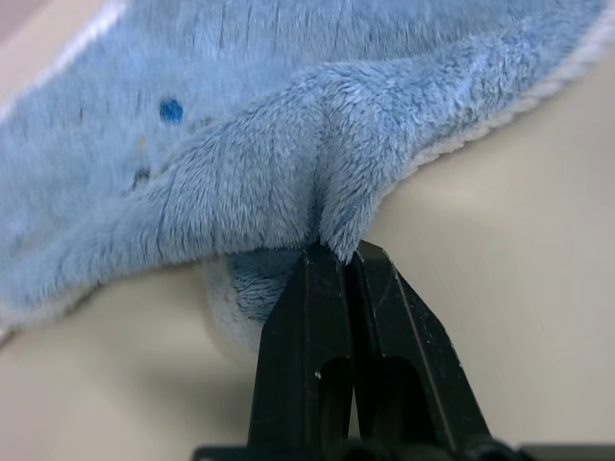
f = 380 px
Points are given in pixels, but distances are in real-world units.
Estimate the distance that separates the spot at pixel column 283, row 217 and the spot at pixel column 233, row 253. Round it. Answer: about 2 cm
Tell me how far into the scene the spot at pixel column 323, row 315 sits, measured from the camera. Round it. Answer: about 7 cm
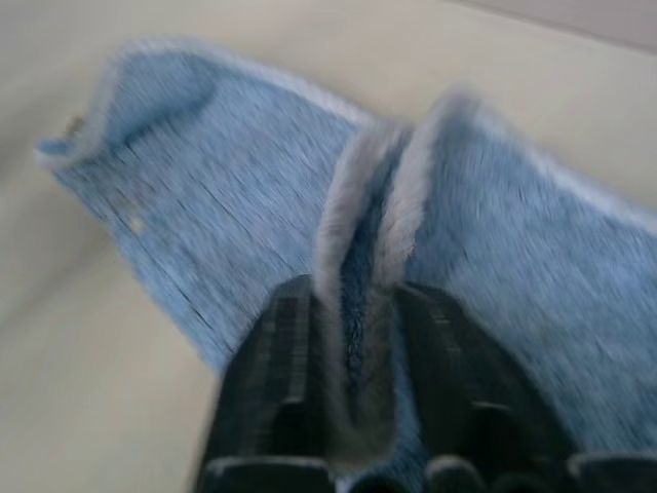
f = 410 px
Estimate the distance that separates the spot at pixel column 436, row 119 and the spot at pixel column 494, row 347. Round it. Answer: about 8 cm
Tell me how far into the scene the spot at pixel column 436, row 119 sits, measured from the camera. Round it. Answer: about 12 cm
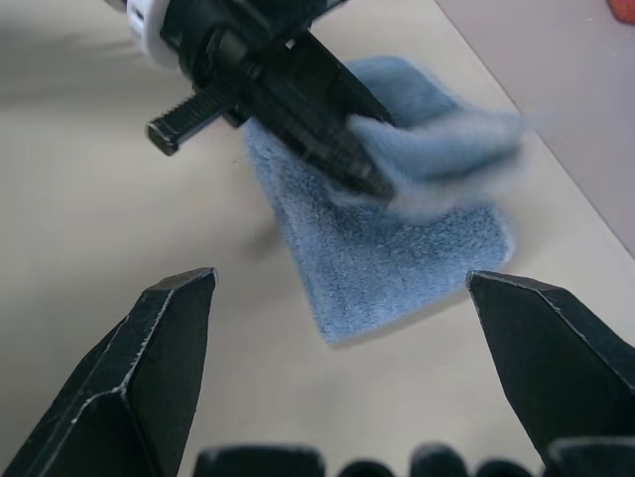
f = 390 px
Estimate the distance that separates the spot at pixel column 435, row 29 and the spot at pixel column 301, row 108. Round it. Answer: about 24 cm
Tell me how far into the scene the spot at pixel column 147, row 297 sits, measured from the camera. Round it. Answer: about 7 cm
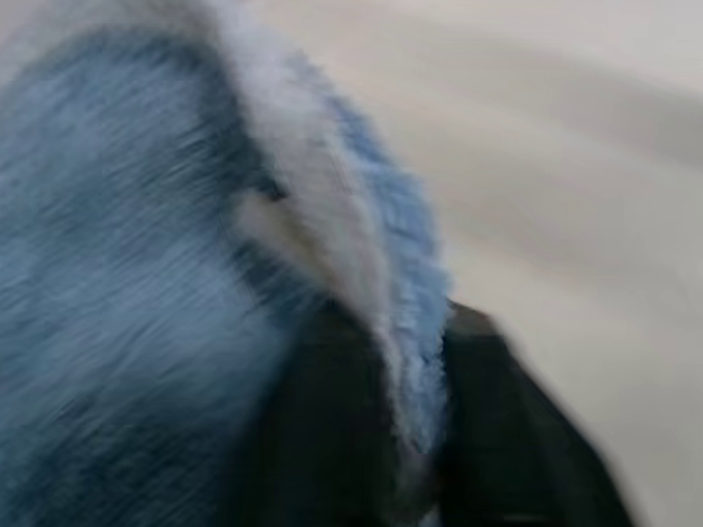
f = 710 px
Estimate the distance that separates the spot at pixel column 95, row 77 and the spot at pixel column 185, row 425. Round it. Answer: about 5 cm
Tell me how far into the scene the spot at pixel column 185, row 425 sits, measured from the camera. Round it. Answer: about 9 cm
